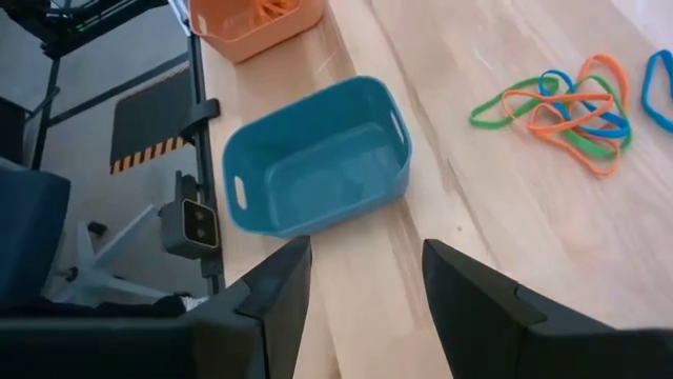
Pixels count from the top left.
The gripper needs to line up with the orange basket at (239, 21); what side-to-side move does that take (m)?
0.14 m to the left.

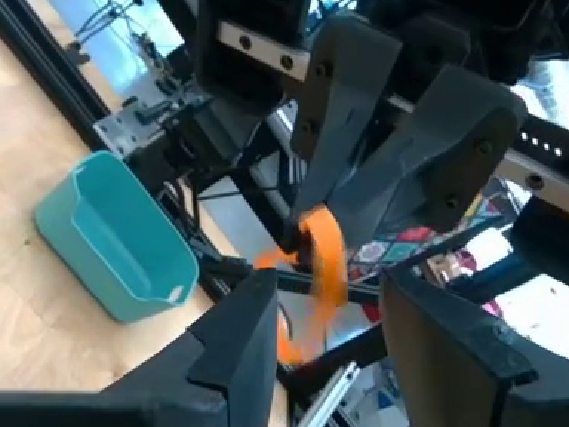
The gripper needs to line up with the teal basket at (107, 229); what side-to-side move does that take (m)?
0.19 m to the left.

